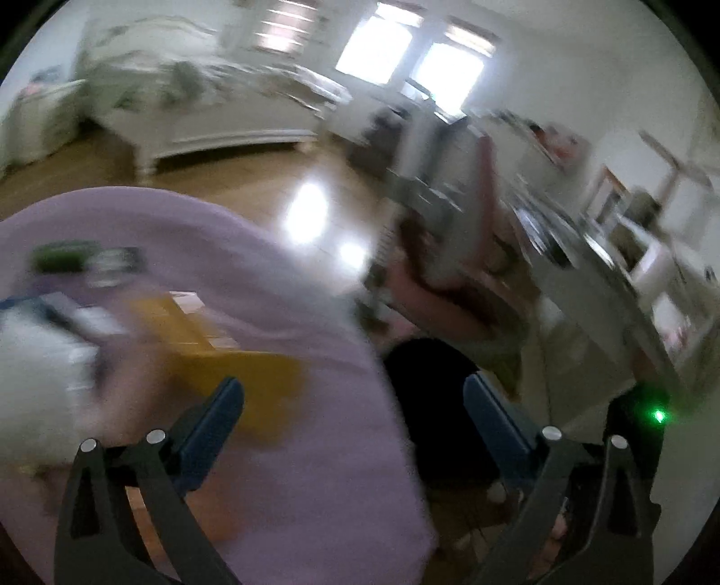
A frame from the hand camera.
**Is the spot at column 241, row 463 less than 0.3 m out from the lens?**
Yes

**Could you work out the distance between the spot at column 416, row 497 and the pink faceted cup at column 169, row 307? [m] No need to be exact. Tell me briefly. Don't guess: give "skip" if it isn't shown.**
skip

